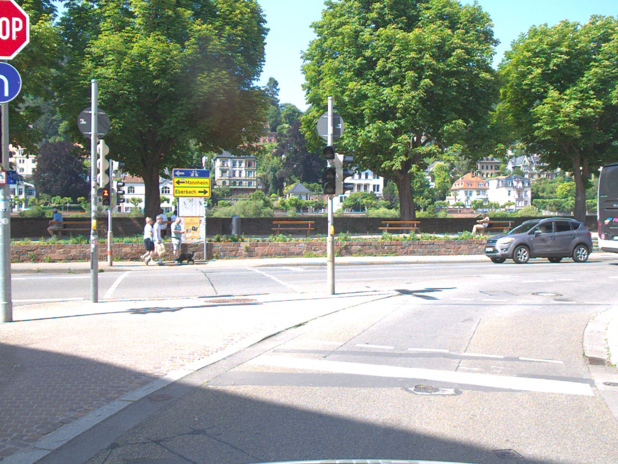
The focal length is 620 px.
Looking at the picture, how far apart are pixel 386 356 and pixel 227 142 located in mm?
22336

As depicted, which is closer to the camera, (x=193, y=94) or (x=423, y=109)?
(x=193, y=94)

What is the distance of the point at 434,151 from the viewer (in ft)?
102

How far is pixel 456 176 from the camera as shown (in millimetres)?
32847

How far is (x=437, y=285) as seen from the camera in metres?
15.9

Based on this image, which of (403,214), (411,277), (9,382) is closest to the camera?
(9,382)

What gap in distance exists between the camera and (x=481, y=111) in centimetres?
3485

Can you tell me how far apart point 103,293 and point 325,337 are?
753 cm

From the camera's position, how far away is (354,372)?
6.82 m

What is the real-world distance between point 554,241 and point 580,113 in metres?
14.4

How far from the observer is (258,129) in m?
29.8

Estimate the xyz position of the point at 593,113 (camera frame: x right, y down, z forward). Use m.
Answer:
(16.44, -6.52, 35.30)

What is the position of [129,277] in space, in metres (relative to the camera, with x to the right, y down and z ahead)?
(-5.23, 1.25, 18.47)

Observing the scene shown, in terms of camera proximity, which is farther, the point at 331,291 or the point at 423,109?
the point at 423,109

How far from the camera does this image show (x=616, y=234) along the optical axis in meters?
20.8

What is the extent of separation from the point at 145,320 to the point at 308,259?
16254 millimetres

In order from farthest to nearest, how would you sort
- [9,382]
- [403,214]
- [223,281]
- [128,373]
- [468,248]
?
1. [403,214]
2. [468,248]
3. [223,281]
4. [128,373]
5. [9,382]

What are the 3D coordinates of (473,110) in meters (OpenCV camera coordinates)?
(9.12, -6.46, 34.29)

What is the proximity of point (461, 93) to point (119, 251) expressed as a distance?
67.0 feet

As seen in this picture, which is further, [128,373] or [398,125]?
[398,125]

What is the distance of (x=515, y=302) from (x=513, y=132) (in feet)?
101

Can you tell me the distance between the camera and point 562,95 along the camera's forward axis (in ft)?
118

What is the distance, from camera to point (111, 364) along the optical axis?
6.78 m
